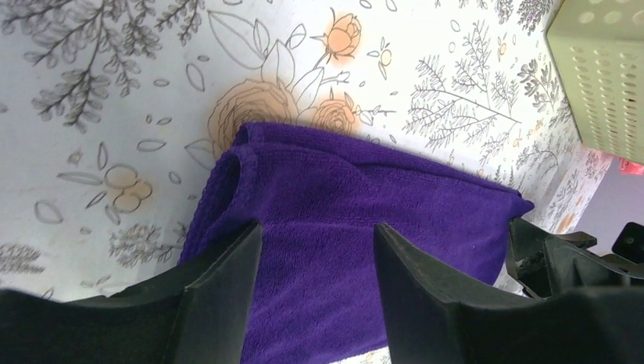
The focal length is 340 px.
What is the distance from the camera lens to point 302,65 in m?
0.139

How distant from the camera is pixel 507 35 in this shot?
0.230m

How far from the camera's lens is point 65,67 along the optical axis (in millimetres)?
93

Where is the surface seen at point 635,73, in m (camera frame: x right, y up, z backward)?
(0.232, 0.080, -0.247)

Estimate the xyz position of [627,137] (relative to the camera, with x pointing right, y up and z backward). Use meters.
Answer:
(0.318, 0.047, -0.347)

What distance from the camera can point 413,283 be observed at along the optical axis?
86mm

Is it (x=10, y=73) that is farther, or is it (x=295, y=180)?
(x=295, y=180)

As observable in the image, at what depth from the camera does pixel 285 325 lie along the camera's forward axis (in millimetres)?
187

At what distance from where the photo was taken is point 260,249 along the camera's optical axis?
15.1 cm

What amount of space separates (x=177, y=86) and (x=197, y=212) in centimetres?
4.6

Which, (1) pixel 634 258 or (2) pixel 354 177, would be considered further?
(1) pixel 634 258

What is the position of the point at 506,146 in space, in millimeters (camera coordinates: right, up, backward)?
(166, 32, -300)

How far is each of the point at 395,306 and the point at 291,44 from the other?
10.4 cm

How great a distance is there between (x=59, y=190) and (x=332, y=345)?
18.3 centimetres

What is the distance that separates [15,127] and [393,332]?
0.417 feet

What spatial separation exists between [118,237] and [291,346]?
0.404 ft

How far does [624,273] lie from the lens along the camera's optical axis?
0.310m

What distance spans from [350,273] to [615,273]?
0.906ft

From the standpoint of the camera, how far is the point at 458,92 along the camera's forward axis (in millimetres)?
219

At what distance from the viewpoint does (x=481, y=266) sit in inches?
13.45

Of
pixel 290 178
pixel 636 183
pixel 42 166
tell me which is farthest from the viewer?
pixel 636 183

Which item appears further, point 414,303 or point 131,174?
point 131,174

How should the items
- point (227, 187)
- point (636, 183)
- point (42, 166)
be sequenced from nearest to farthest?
point (42, 166), point (227, 187), point (636, 183)
